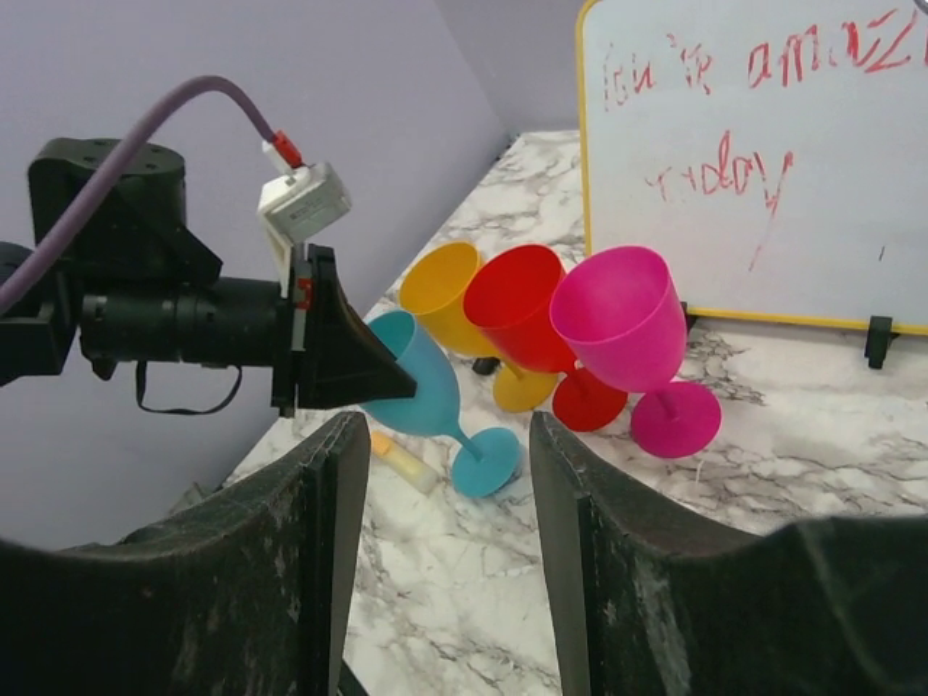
(1) How far away along the pointing direction is the magenta cup at pixel x=616, y=311 from the gripper fingertips (centimeters)? Number only.
Solution: 22.0
(2) Which way is the yellow cup at pixel x=432, y=289, left or right of the gripper jaws?
Solution: left
(3) Where does the magenta cup at pixel x=616, y=311 sit, left or right, with respect to the gripper?
Solution: right
(4) How deep is the yellow cup at pixel x=432, y=289 relative to the fingertips, in the gripper's pointing direction (centimeters)? Number only.
Solution: 30.9
